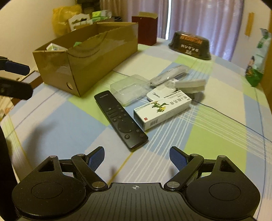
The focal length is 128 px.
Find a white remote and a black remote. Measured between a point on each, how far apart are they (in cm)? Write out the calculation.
White remote: pixel (156, 96), depth ≈ 28.0 cm
Black remote: pixel (120, 119), depth ≈ 23.5 cm
Gap in the image plane ≈ 9.1 cm
Depth gap = 28.0 - 23.5 = 4.5 cm
Distance = sqrt(gap in the image plane^2 + depth gap^2) = sqrt(9.1^2 + 4.5^2) = 10.2 cm
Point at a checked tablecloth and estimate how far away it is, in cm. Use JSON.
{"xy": [212, 136], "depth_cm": 22.4}
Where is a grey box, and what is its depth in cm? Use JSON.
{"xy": [190, 85], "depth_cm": 25.6}
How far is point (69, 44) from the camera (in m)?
0.383
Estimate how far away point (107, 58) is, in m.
0.336
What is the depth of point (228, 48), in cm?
94.6
